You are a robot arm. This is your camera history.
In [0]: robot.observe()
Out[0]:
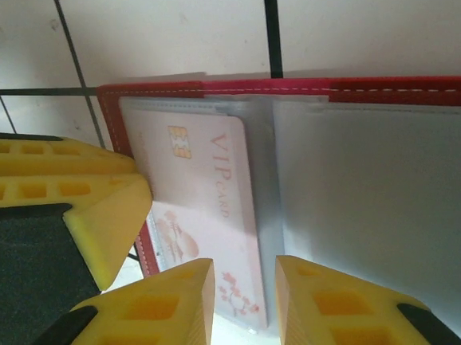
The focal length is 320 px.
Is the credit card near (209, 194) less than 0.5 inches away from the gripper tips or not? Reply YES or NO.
NO.
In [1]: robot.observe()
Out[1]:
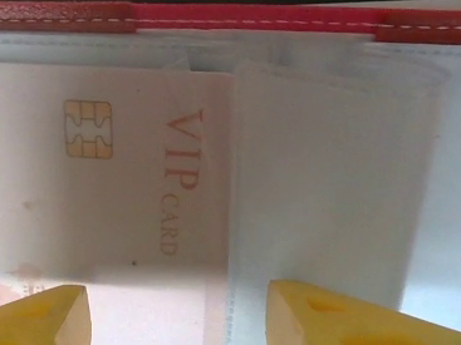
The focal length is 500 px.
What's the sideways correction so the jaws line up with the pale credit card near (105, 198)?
Left by 0.6 inches.
